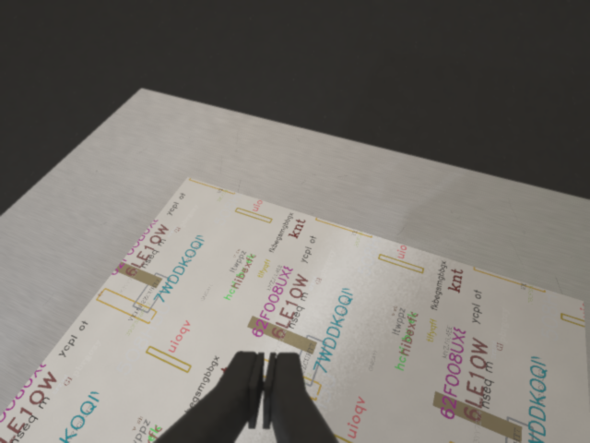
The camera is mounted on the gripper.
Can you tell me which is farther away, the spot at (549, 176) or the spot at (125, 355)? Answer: The spot at (549, 176)
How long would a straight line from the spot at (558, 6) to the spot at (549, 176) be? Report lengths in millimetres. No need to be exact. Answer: 1432 millimeters
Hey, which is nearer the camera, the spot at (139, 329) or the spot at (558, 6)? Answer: The spot at (139, 329)
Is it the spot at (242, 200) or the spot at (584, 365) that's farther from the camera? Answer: The spot at (242, 200)
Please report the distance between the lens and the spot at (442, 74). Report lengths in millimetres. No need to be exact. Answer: 1645 millimeters
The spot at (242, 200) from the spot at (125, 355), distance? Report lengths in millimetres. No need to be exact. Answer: 133 millimeters
